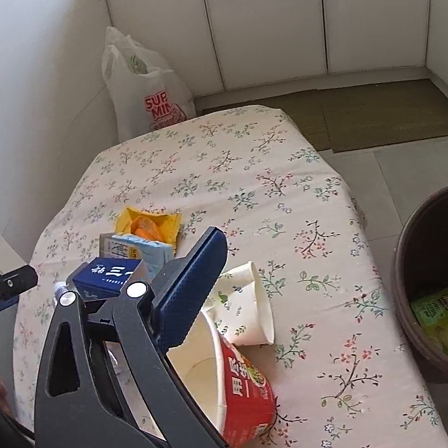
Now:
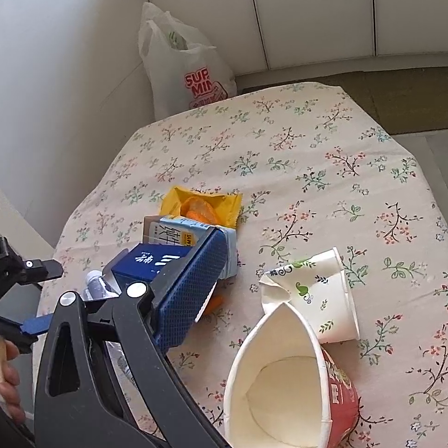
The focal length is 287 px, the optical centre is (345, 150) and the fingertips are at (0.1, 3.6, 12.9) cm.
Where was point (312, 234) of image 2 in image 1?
[239, 249]
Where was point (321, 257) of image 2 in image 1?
[238, 269]
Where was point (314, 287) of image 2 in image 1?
[232, 296]
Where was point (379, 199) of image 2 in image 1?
[300, 217]
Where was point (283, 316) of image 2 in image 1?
[202, 321]
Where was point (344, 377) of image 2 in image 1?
[256, 376]
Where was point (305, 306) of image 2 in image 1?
[225, 312]
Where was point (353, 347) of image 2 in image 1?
[271, 351]
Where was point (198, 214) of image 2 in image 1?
[145, 231]
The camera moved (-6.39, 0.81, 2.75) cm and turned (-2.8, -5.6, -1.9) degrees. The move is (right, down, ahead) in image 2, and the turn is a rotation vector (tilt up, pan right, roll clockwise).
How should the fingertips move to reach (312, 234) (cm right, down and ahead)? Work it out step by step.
Match in image 1: (239, 249)
Lens distortion: too large to triangulate
Depth ≈ 30.5 cm
Right of the camera ≈ -3.6 cm
Down from the camera ≈ 9.2 cm
From the fingertips = (right, down, depth) − fingertips = (-3.6, 9.2, 30.5) − (0.1, 3.6, 12.9) = (-3.7, 5.6, 17.6) cm
Is that point where the fingertips would close? no
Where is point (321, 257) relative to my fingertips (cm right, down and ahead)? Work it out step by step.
Match in image 1: (238, 269)
Lens distortion: too large to triangulate
Depth ≈ 23.8 cm
Right of the camera ≈ -2.1 cm
Down from the camera ≈ 9.4 cm
From the fingertips = (right, down, depth) − fingertips = (-2.1, 9.4, 23.8) − (0.1, 3.6, 12.9) = (-2.2, 5.8, 10.9) cm
Is that point where the fingertips would close? no
